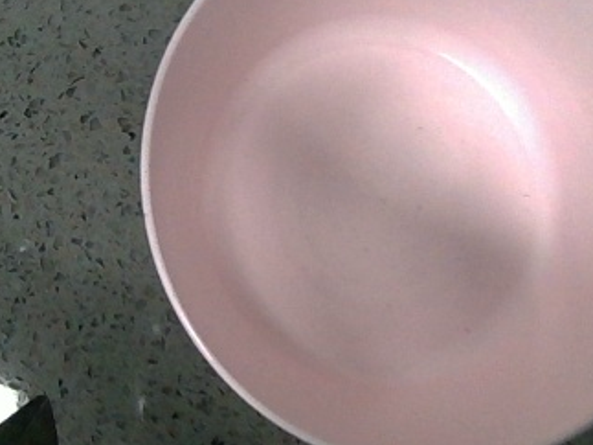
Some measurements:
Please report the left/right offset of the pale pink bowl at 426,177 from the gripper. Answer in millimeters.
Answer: 29 mm right
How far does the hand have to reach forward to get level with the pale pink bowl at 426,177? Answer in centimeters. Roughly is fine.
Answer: 10 cm
